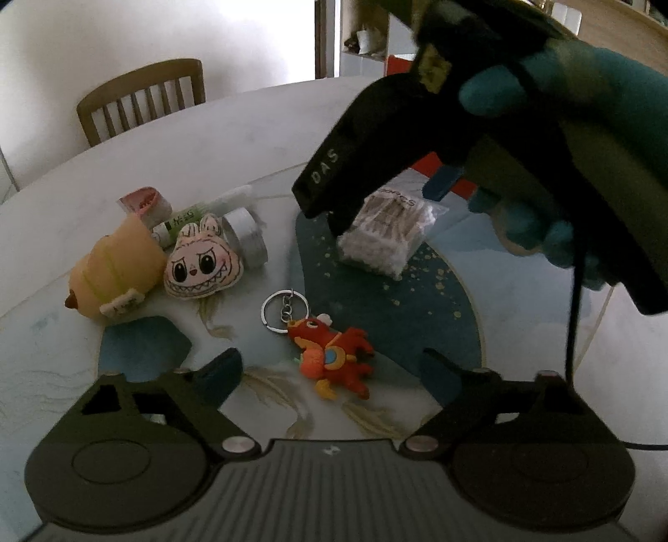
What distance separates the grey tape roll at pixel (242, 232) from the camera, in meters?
0.179 m
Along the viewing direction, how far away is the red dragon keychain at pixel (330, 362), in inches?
6.1 in
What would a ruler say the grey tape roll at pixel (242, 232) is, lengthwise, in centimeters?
3.9 cm
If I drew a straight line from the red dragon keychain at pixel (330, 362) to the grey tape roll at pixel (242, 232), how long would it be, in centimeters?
9.1 cm
